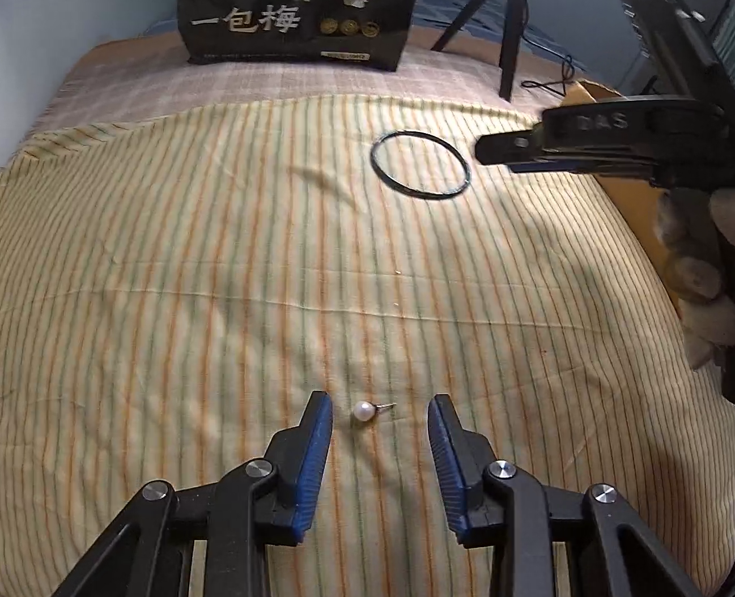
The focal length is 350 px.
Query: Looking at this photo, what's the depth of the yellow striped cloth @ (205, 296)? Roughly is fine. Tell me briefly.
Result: Roughly 0.16 m from the viewpoint.
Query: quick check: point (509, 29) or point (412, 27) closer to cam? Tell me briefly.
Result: Should be point (509, 29).
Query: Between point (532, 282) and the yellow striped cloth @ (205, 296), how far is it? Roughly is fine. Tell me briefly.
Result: I'd say 0.18 m.
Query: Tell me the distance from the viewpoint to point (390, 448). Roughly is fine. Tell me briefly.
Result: About 0.14 m.
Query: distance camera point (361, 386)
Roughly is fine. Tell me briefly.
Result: Roughly 0.15 m from the viewpoint.
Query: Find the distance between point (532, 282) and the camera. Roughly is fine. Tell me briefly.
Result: That's 0.19 m.
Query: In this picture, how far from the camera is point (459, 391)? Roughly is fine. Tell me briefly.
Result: Looks like 0.15 m.
